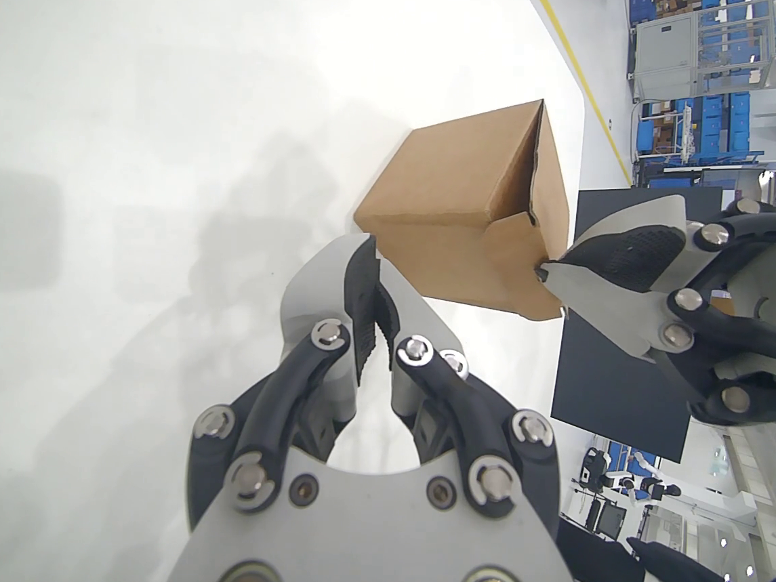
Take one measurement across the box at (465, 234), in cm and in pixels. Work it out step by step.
Actual size ≈ 10.6 cm
Endpoints: (442, 123), (481, 305)
Size in the image = √((481 − 442)² + (305 − 123)²) = 186 px
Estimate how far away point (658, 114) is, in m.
5.423
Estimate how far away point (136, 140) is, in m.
0.106
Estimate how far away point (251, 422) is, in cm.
6.4
